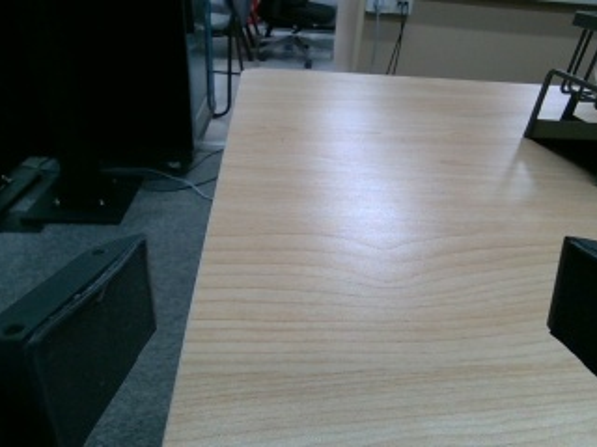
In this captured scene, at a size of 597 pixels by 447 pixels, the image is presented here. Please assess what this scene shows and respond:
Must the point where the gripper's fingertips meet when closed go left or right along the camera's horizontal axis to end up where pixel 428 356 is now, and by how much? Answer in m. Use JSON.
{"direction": "right", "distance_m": 0.038}

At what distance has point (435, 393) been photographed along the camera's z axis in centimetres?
14.5

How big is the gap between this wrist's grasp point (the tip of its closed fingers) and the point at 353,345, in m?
0.065

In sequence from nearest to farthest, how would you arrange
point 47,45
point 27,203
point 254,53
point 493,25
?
point 47,45
point 27,203
point 493,25
point 254,53

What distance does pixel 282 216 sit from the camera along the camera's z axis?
0.233 m

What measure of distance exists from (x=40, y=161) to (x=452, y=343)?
1.753 metres

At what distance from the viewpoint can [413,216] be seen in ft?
0.786

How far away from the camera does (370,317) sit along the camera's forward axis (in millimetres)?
174

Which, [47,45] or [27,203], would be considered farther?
[27,203]

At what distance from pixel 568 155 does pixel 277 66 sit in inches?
114.66

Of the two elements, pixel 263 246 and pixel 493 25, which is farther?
pixel 493 25

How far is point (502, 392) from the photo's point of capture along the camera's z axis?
0.147m

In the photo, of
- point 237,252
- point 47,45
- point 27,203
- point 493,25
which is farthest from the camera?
point 493,25

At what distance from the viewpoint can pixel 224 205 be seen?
239 mm

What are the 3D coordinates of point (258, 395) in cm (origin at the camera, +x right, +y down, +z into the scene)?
(-1.4, 6.1, 14.2)

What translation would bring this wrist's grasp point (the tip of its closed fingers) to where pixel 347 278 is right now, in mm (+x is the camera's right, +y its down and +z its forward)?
(10, 19, 80)

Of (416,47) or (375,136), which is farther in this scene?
(416,47)

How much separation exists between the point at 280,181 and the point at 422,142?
140mm

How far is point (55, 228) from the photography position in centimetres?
125.4

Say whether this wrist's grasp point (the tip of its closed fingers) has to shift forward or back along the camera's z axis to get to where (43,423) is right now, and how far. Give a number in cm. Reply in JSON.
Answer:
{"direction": "back", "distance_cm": 5.6}

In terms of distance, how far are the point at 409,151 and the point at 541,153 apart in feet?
0.382

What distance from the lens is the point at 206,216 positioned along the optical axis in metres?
1.361

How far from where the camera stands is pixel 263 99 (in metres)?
0.398

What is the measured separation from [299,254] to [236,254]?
0.104ft

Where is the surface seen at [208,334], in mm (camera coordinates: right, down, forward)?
(-36, 44, 163)

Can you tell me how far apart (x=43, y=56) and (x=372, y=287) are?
123.1 cm

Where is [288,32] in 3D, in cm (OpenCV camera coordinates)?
(-8.8, -171.0, 361.7)
